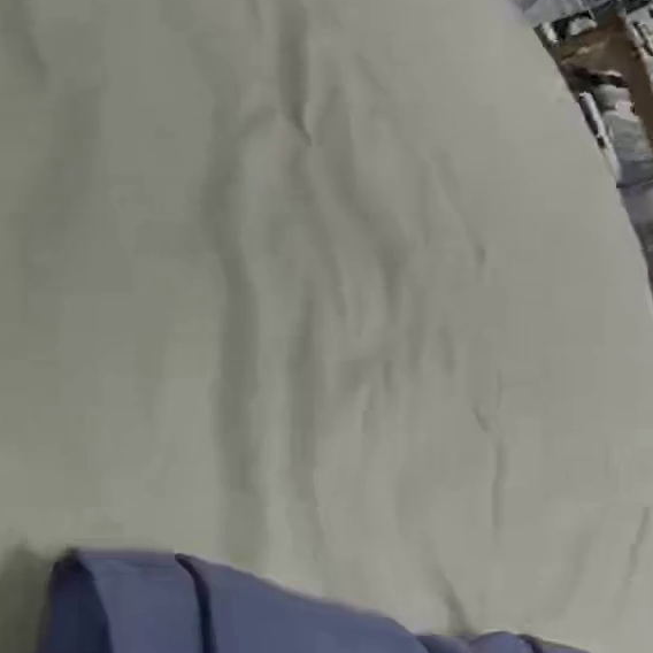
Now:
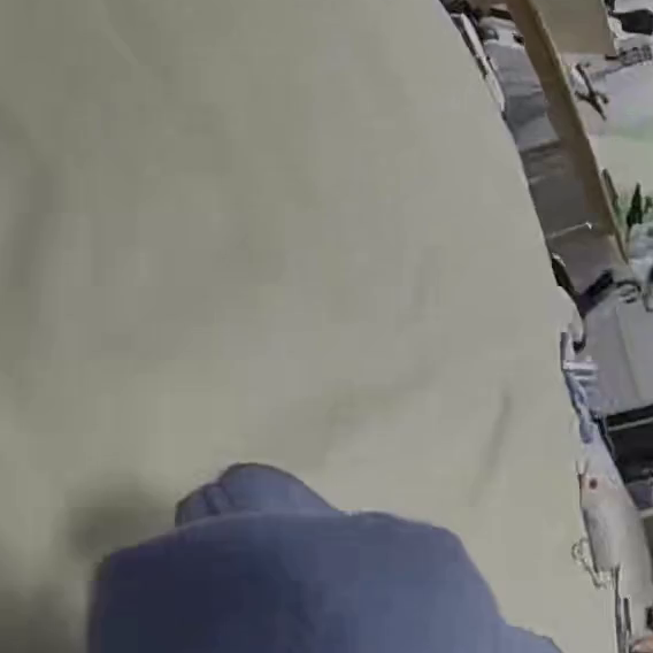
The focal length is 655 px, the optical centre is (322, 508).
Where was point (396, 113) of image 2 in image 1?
[578, 282]
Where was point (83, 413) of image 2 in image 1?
[497, 559]
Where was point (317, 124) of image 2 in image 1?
[549, 328]
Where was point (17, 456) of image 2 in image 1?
[484, 583]
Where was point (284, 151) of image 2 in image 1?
[540, 362]
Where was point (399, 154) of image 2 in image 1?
[582, 322]
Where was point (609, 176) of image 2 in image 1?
out of view
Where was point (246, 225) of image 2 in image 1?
[533, 429]
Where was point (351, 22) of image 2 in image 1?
[550, 204]
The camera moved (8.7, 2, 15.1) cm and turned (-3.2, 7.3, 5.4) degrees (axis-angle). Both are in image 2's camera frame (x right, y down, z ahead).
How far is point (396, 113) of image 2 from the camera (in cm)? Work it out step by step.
Match in image 1: (578, 282)
Lens distortion: too large to triangulate
Estimated depth ≈ 39.0 cm
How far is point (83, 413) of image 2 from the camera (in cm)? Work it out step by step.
Match in image 1: (497, 559)
Lens distortion: too large to triangulate
Estimated depth ≈ 12.5 cm
